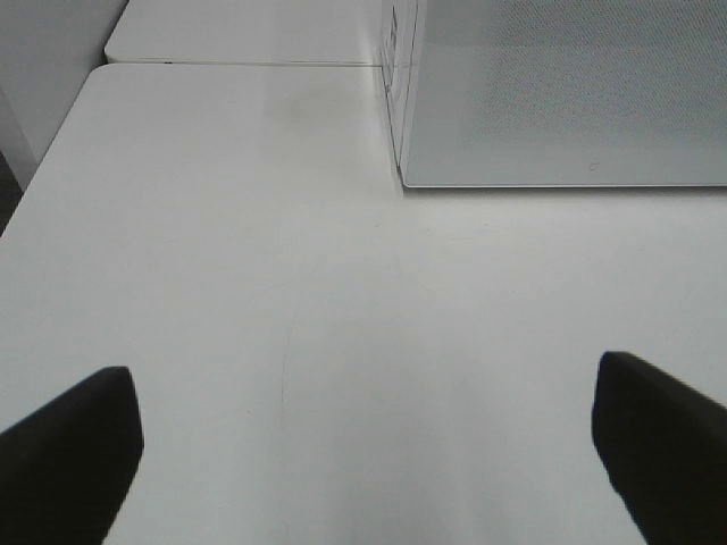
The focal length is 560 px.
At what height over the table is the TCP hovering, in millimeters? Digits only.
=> 256
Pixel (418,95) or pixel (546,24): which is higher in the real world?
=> pixel (546,24)
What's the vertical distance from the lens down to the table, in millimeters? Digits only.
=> 366
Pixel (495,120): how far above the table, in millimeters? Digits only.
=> 89
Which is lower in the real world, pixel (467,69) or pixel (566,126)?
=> pixel (566,126)
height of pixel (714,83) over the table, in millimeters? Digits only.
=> 126
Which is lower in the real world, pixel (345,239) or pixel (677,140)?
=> pixel (345,239)
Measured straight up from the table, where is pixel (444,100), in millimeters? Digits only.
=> 112
